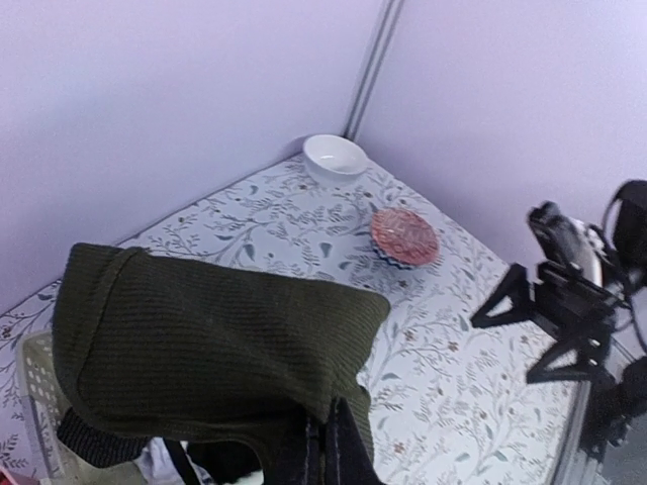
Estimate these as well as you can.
### How much extra depth does point <179, 66> have over point <153, 14>?
A. 4.7 cm B. 17.5 cm C. 7.3 cm D. 11.3 cm
C. 7.3 cm

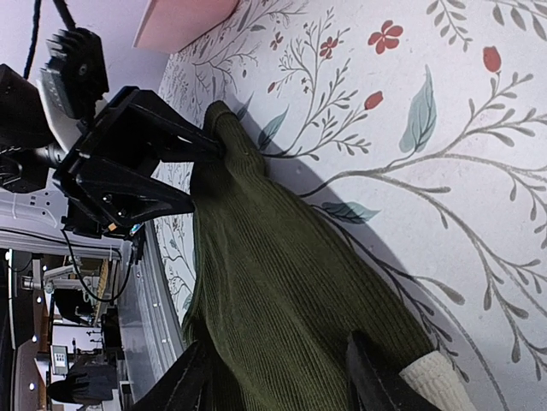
### How much extra depth does point <169, 353> have over point <334, 181>?
A. 49.6 cm B. 10.4 cm C. 17.5 cm D. 29.5 cm
C. 17.5 cm

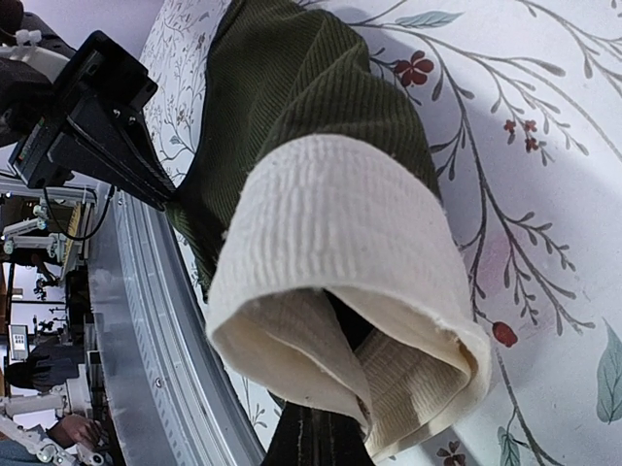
### How much extra depth does point <87, 192> have over point <552, 196>?
A. 92.3 cm B. 61.3 cm
B. 61.3 cm

